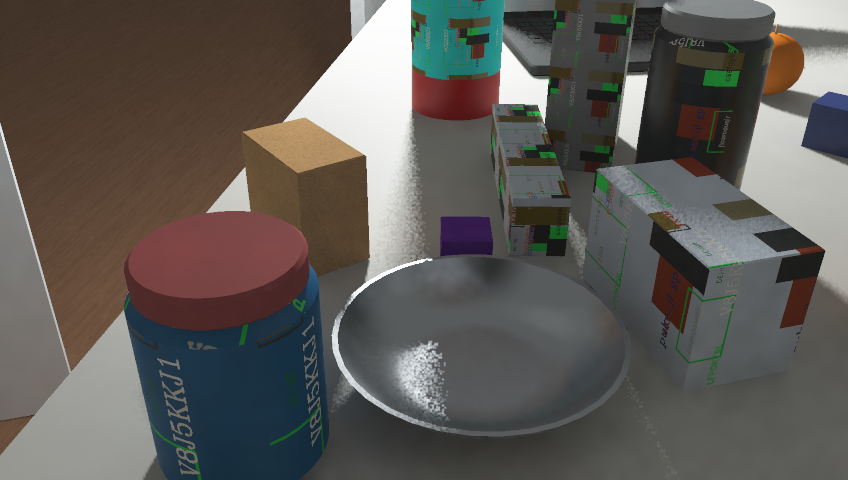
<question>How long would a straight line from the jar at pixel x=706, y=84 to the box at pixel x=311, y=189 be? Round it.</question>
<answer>Around 26 cm.</answer>
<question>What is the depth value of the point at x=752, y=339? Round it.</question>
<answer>Around 40 cm.</answer>
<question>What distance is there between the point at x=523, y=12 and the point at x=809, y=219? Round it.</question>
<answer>Around 56 cm.</answer>
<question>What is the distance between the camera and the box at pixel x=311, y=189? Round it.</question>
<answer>Around 47 cm.</answer>
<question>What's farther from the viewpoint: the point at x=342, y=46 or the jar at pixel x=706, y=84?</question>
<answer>The point at x=342, y=46.</answer>
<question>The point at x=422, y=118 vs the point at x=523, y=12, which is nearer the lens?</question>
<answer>The point at x=422, y=118.</answer>
